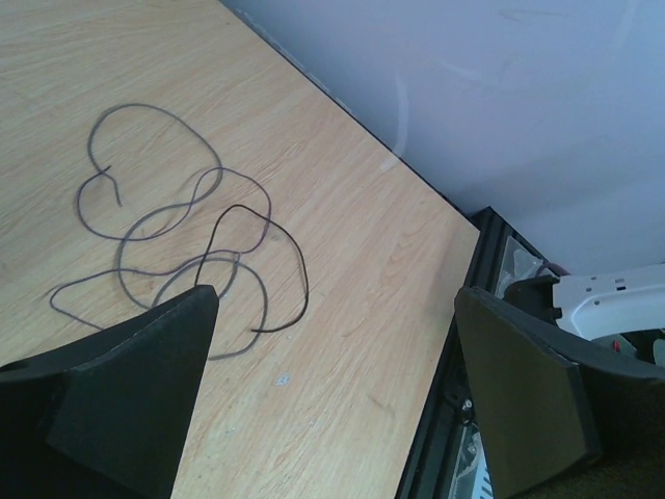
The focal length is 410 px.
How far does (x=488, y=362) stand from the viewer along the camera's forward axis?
11.5cm

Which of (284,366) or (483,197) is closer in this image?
(284,366)

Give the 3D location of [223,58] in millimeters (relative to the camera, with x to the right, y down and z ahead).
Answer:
(-164, -287, 606)

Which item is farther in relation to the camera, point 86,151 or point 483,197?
point 483,197

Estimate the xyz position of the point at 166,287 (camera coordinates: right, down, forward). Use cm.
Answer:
(-16.7, 3.7, 40.7)

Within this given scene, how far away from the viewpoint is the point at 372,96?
0.74 metres

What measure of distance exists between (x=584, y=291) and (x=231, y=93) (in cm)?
51.7

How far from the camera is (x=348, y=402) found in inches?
17.60

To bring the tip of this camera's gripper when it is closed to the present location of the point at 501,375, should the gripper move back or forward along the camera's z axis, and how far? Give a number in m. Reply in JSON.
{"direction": "back", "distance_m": 0.043}

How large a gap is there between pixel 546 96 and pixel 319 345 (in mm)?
508

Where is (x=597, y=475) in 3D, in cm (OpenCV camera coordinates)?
(4.7, 4.0, 7.1)

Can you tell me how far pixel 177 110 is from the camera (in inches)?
20.37

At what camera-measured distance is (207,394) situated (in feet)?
1.25

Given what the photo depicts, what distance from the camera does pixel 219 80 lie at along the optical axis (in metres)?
0.58

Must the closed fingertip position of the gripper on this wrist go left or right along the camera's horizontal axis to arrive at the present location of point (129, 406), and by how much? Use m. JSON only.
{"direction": "left", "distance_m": 0.039}

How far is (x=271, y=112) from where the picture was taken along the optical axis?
0.60 meters

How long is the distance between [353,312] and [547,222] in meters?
0.47

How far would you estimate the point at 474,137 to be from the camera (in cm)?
70.6

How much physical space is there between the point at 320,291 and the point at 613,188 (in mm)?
528

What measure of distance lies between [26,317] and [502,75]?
2.219 feet

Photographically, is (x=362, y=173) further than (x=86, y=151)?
Yes

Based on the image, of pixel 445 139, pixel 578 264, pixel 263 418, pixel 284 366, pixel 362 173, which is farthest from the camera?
pixel 578 264

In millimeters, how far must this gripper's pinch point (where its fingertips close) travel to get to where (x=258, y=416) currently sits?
290

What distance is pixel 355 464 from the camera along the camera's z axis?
41.9cm

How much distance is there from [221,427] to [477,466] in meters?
0.31

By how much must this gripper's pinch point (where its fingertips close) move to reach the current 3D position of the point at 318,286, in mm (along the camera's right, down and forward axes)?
(-12, 26, 351)

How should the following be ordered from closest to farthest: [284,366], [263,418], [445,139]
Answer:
[263,418]
[284,366]
[445,139]
